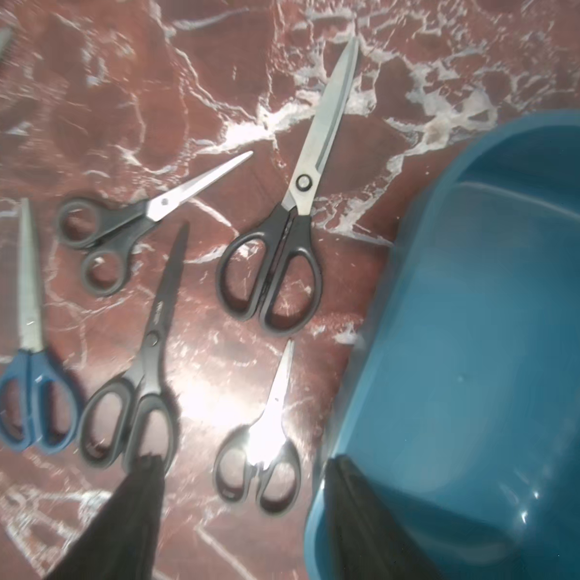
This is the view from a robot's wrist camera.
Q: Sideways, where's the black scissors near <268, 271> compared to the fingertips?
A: From here, 1.5 centimeters right.
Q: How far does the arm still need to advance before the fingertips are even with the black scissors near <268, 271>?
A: 13.2 centimeters in the pointing direction.
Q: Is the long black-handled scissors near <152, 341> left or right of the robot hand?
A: Left for the long black-handled scissors near <152, 341>.
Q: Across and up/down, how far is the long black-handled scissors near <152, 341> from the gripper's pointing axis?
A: Shift 6.2 centimeters left and 4.2 centimeters down.
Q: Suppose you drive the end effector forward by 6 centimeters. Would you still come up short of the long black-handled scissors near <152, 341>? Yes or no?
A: yes
